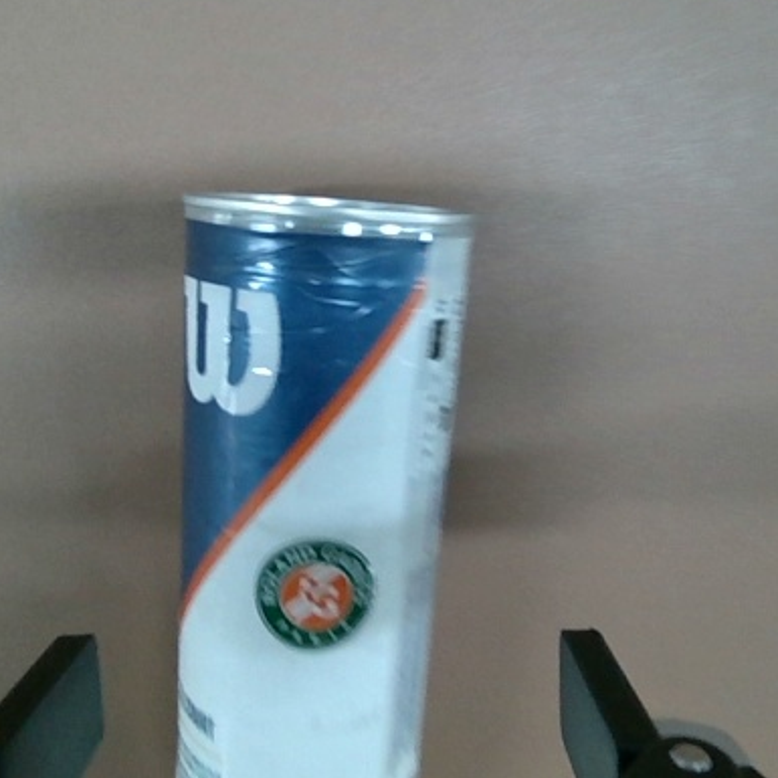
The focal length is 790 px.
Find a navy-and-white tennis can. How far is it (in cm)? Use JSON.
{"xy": [322, 302], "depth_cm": 17.4}
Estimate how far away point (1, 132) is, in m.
0.239
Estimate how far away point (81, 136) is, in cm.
23.8
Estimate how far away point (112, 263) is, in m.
0.247
